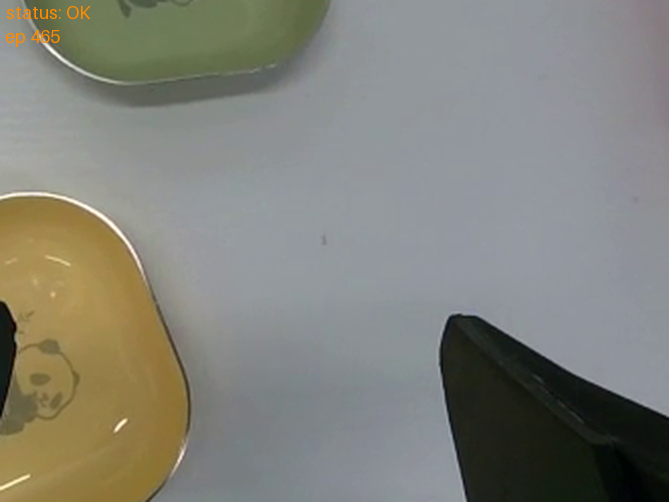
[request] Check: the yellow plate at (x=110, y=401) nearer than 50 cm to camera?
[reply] yes
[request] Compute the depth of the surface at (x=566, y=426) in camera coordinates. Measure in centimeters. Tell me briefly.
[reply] 9.3 cm from the camera.
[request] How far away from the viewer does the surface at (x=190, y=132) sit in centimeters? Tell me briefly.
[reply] Depth: 37.7 cm.
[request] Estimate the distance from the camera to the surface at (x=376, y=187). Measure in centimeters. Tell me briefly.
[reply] Roughly 40.7 cm from the viewpoint.
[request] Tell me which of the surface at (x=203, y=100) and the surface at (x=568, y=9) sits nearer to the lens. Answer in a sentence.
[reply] The surface at (x=203, y=100) is the nearer one.
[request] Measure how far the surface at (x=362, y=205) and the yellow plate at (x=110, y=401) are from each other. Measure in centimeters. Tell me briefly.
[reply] Estimated: 15.6 cm.
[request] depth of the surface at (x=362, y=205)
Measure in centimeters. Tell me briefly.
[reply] About 40.4 cm from the camera.
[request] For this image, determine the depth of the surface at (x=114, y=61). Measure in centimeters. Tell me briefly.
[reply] Roughly 36.6 cm from the viewpoint.
